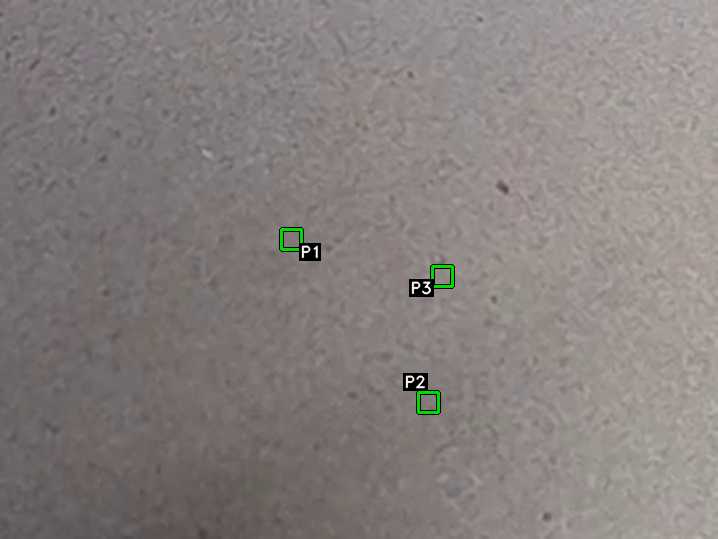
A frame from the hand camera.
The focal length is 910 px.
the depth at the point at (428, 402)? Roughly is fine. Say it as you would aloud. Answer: one hundred twenty-five millimetres
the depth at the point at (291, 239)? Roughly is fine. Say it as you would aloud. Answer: one hundred twenty-six millimetres
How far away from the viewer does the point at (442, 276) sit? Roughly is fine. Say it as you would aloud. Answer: one hundred thirty-two millimetres
